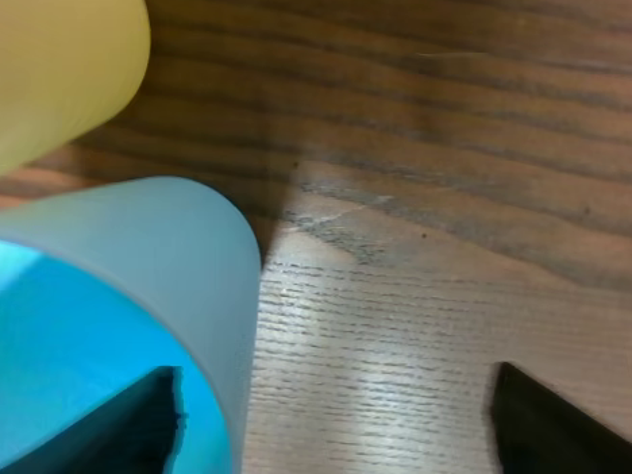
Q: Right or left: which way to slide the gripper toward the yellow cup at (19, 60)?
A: Left!
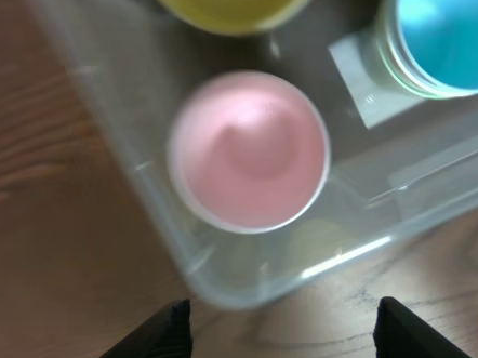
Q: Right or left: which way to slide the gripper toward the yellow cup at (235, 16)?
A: Left!
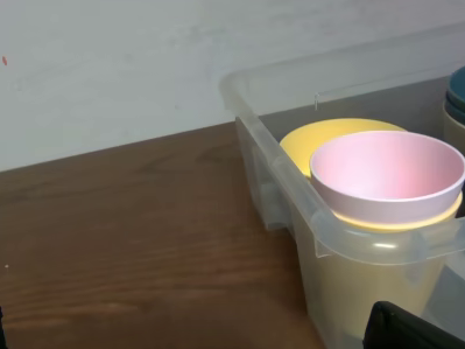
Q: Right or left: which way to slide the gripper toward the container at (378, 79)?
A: Right!
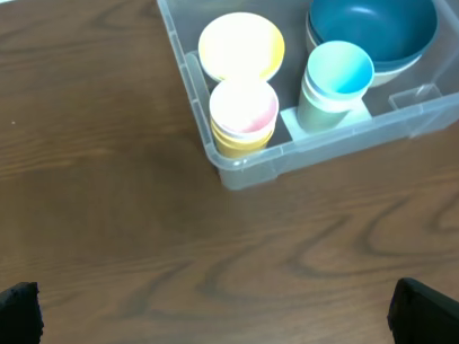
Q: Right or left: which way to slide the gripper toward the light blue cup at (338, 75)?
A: Right!
